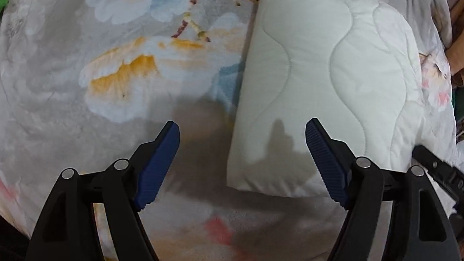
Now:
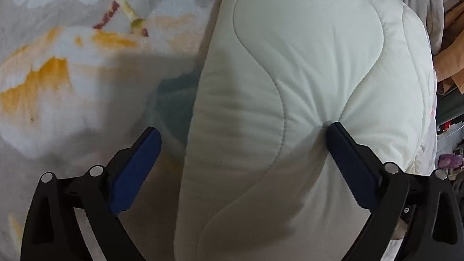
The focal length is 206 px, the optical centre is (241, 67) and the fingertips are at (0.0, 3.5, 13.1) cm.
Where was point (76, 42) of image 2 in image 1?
[160, 45]
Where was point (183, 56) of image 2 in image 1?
[234, 53]
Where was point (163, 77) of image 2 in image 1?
[222, 66]
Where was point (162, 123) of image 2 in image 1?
[222, 92]
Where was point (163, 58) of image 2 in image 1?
[221, 54]
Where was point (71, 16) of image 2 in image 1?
[152, 30]
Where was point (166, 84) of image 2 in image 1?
[224, 70]
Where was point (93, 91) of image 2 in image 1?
[175, 75]
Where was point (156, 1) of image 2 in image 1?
[212, 20]
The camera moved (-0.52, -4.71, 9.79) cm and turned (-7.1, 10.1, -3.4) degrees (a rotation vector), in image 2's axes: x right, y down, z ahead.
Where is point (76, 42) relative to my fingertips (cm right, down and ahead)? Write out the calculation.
Match in image 1: (160, 45)
Lens distortion: too large to triangulate
Depth by eye ≈ 14.1 cm
Right of the camera ≈ -14.9 cm
Down from the camera ≈ -2.3 cm
From the fingertips = (right, down, depth) − fingertips = (-14.9, -2.3, 14.1) − (0.0, 3.5, 13.1) = (-14.9, -5.8, 1.0) cm
If I closed now, would that point be between the fingertips? no
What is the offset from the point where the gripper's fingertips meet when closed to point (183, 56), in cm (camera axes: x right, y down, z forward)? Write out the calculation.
Match in image 1: (234, 53)
Lens distortion: small
Without the rotation = (234, 53) rotated by (7.1, -10.1, 3.4) degrees = (198, 25)
Shift in y = 25 − 56 = -31 px
Pixels from centre = 25 − 67 = -42 px
Depth = (focal length × move down − pixels from centre × move ahead) / shift = (206 × (-4.71) − (-42) × 9.79) / (-31) = (-970.26 − (-411.18)) / (-31) = -559.08 / (-31) = 18.0 cm
Right of the camera = (x − centre x) × depth / focal length = (183 − 241) × 18.0 / 206 = -5.1 cm
Down from the camera = (y − centre y) × depth / focal length = (56 − 67) × 18.0 / 206 = -1.0 cm
From the fingertips = (right, down, depth) − fingertips = (-5.1, -1.0, 18.0) − (0.0, 3.5, 13.1) = (-5.1, -4.5, 4.9) cm
If I closed now, would that point be between the fingertips? no
